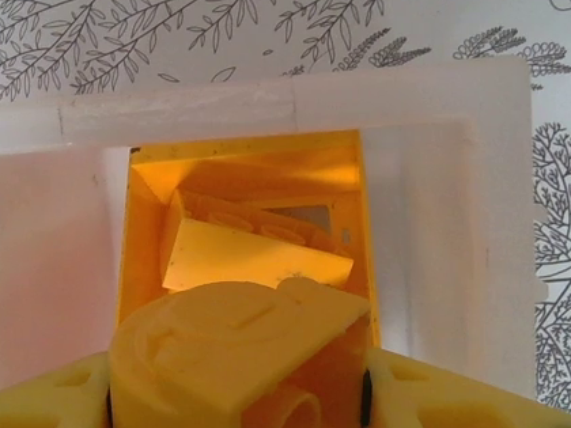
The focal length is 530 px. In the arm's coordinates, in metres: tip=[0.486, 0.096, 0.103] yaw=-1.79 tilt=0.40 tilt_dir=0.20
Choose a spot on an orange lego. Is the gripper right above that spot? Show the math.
Orange lego: pixel (216, 355)
Where the gripper would land: (237, 377)
Gap right in the picture ≈ 0.002 m
Gap up in the picture ≈ 0.014 m
Picture right, in the arm's axes = (cos(yaw), sin(yaw)) = (cos(-1.79), sin(-1.79)) = (-0.217, -0.976)
Picture up, in the arm's axes = (-sin(yaw), cos(yaw)) = (0.976, -0.217)
Move = gap right × picture right + gap up × picture up = 0.002 × (-0.217, -0.976) + 0.014 × (0.976, -0.217) = (0.013, -0.005) m
Target = tip + move = (0.486, 0.096) + (0.013, -0.005) = (0.499, 0.091) m
Distance to move = √(0.013² + (-0.005)²) = 0.014 m
Lined up (within 0.02 m)? 0.014 < 0.02, so yes
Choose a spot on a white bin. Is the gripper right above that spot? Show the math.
White bin: pixel (11, 245)
Where the gripper would land: (237, 377)
Gap right in the picture ≈ -0.057 m
Gap up in the picture ≈ 0.017 m
Picture right, in the arm's axes = (cos(yaw), sin(yaw)) = (cos(-1.79), sin(-1.79)) = (-0.217, -0.976)
Picture up, in the arm's axes = (-sin(yaw), cos(yaw)) = (0.976, -0.217)
Move = gap right × picture right + gap up × picture up = -0.057 × (-0.217, -0.976) + 0.017 × (0.976, -0.217) = (0.029, 0.052) m
Target = tip + move = (0.486, 0.096) + (0.029, 0.052) = (0.515, 0.148) m
Distance to move = √(0.029² + 0.052²) = 0.060 m
Lined up (within 0.02 m)? 0.060 ≥ 0.02, so no
